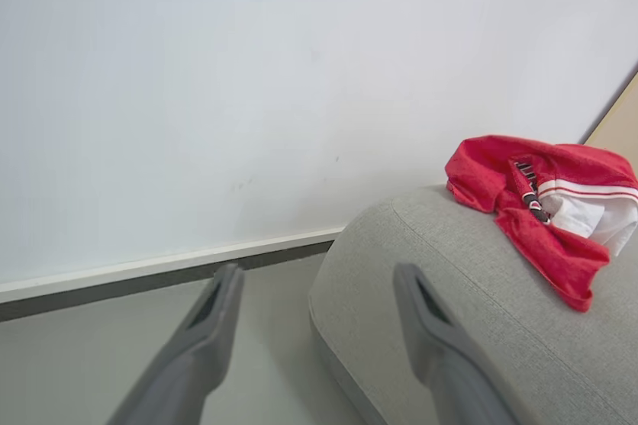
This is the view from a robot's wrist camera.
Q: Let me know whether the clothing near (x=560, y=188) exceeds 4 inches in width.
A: yes
